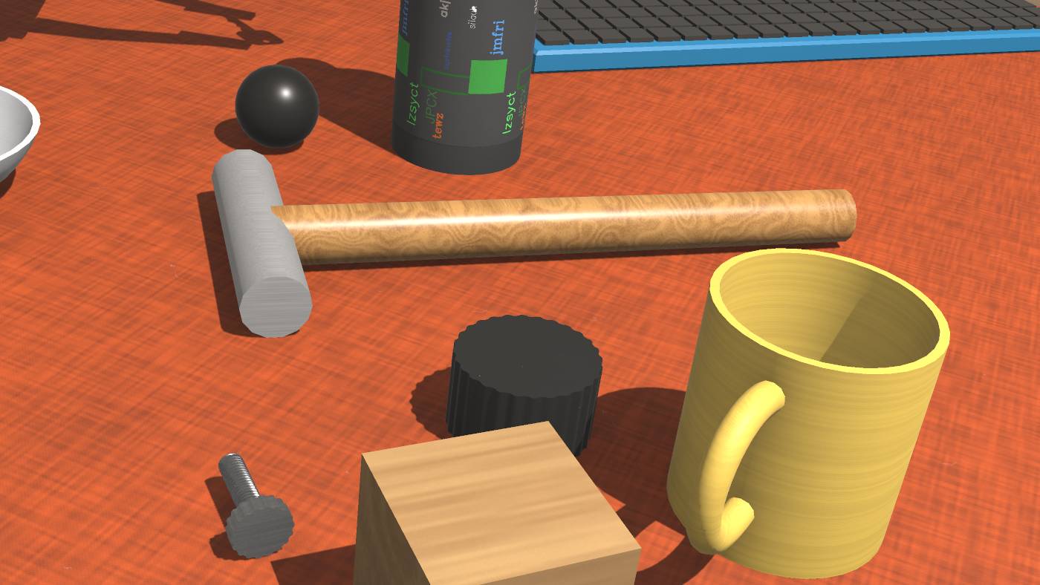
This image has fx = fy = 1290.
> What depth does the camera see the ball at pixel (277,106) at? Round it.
The distance between the camera and the ball at pixel (277,106) comes out to 60 centimetres.
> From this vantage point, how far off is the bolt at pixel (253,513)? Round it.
The distance from the camera to the bolt at pixel (253,513) is 37 centimetres.
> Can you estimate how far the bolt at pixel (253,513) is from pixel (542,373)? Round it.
The real-world distance between pixel (542,373) and the bolt at pixel (253,513) is approximately 11 centimetres.
